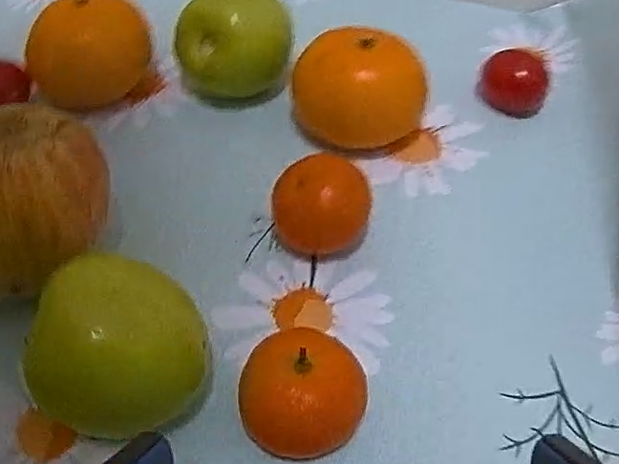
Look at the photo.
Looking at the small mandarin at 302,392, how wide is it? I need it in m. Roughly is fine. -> Approximately 0.04 m.
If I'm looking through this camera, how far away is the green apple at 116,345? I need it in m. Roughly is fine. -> Close to 0.19 m.
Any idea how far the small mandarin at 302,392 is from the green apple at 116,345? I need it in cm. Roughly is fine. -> That's roughly 5 cm.
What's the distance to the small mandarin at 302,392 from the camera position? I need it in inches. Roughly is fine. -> That's 8 in.
